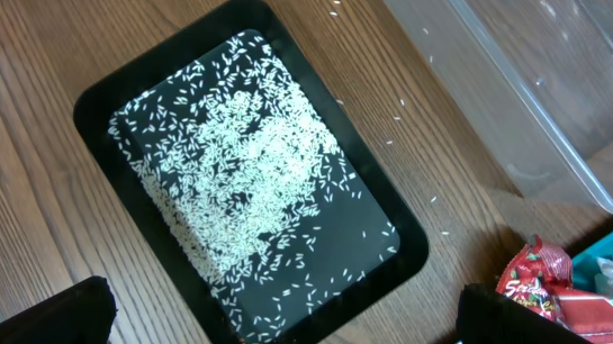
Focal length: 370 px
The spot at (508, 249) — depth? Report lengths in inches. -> 13.4 inches, roughly.
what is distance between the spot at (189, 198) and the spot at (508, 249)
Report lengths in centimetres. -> My estimate is 29.1 centimetres.
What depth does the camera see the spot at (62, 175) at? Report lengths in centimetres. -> About 31.6 centimetres.
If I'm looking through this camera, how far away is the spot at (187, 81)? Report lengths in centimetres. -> 32.8 centimetres or so.
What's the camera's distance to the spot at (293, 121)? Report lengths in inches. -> That's 13.1 inches.
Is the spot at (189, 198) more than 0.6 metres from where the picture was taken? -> no
